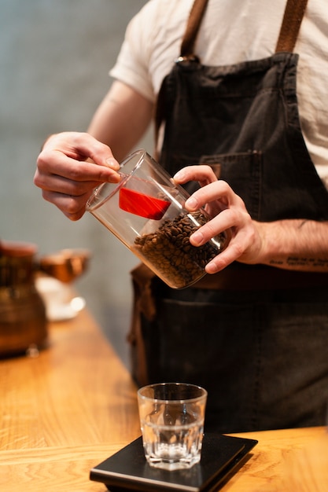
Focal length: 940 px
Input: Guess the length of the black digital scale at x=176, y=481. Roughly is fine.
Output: about 6 inches
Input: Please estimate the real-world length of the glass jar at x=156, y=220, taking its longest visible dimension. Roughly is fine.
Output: about 6 inches
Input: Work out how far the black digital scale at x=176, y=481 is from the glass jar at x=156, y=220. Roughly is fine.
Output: about 12 inches
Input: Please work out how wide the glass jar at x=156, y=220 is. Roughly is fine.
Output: about 4 inches
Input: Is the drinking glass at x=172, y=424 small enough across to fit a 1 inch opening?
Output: no
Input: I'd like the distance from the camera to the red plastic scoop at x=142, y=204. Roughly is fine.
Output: about 42 inches
